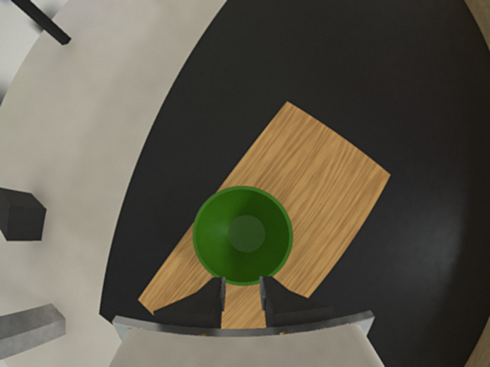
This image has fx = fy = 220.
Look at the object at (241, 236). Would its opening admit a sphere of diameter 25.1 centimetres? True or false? false
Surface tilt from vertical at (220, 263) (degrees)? 30
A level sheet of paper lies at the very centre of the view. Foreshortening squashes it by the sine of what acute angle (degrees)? 78
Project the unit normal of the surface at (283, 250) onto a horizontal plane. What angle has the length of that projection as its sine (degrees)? 69
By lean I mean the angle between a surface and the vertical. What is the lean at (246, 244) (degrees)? 90
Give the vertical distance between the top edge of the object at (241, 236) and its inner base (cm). 5.1
